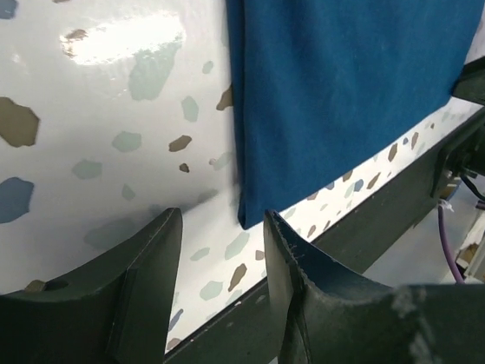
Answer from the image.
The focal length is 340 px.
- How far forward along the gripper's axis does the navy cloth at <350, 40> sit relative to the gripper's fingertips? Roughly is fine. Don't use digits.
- Seventy-three millimetres
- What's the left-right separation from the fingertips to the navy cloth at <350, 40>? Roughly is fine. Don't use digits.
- Sixty-three millimetres right
